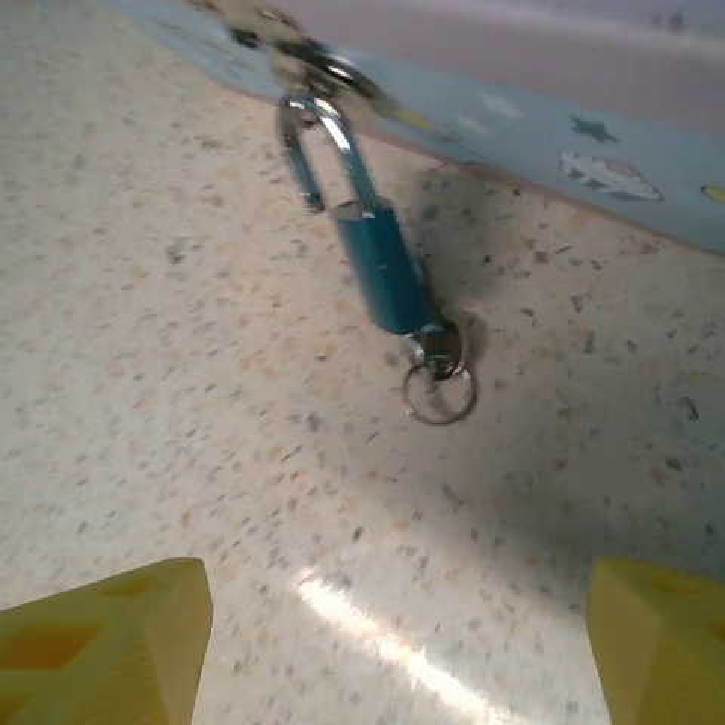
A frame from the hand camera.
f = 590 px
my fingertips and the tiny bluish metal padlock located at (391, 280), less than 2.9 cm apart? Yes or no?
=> No.
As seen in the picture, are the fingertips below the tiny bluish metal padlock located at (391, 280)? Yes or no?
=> Yes.
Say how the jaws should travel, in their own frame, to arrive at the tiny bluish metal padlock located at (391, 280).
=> Left 0.1 cm, then up 3.7 cm, then forward 4.0 cm.
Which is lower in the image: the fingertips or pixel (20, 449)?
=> The fingertips.
